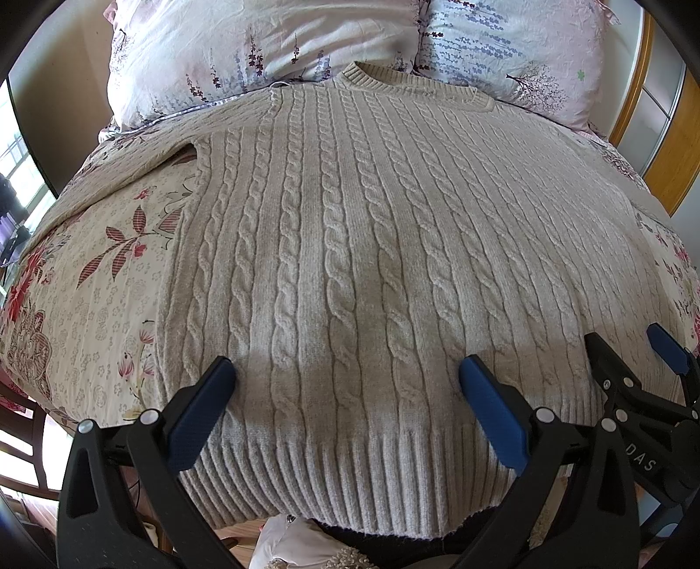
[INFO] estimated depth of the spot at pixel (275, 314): 119 millimetres.
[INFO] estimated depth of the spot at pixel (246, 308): 121 millimetres.
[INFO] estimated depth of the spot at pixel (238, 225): 149 millimetres.
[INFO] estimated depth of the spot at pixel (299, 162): 184 millimetres.
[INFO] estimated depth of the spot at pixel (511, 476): 78 millimetres.
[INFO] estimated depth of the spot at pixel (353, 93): 275 millimetres.
